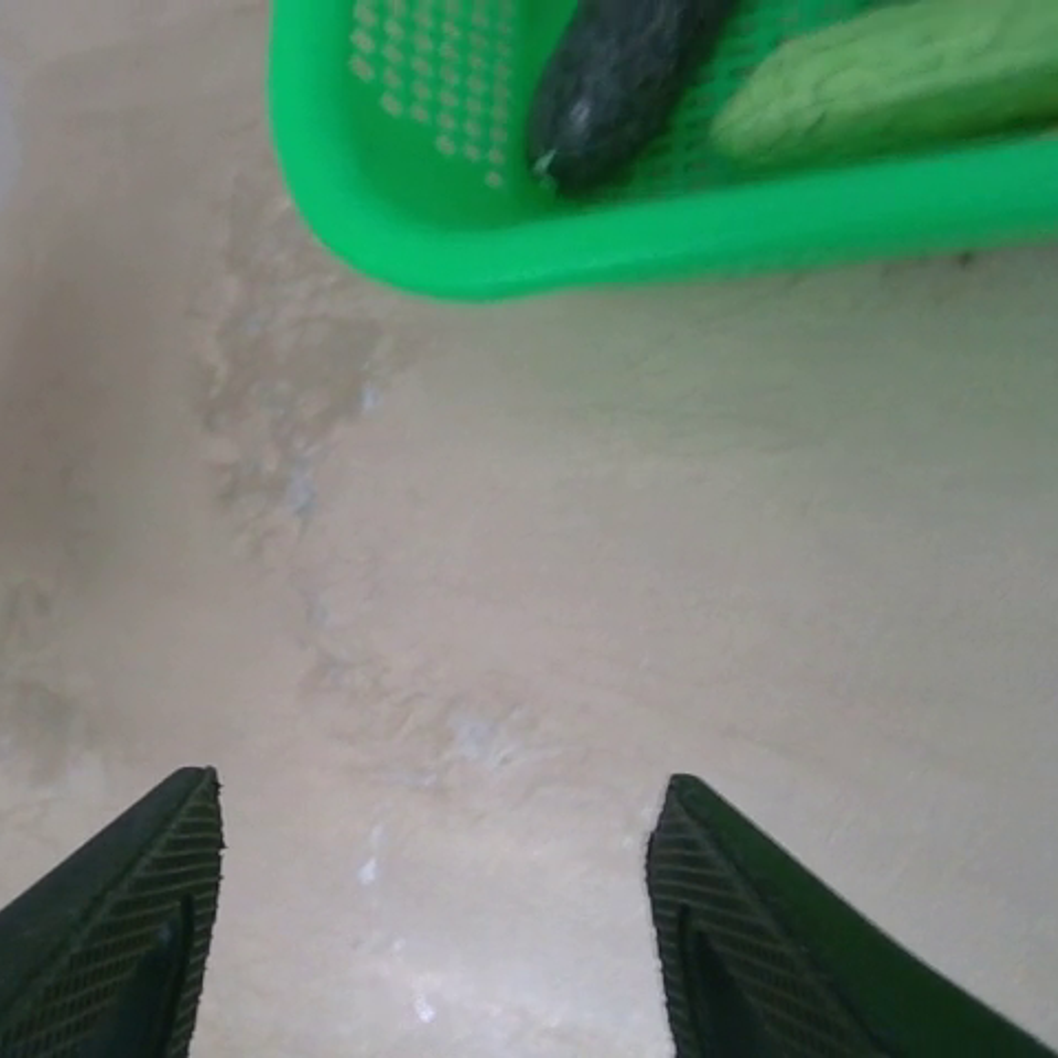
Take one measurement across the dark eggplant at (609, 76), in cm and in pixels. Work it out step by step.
Actual size ≈ 3.8 cm
Edge pixels: (555, 46), (671, 110)
Apparent size = sqrt((671 - 555)^2 + (110 - 46)^2) = 132 px
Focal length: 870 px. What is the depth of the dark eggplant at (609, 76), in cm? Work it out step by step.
Depth = focal length * actual size / apparent size = 870 * 3.8 / 132 = 25.0 cm
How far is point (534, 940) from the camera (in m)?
0.258
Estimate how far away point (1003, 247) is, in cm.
22.3
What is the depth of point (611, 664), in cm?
25.7
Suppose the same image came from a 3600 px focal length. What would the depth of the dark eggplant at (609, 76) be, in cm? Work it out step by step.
Depth = focal length * actual size / apparent size = 3600 * 3.8 / 132 = 103.6 cm
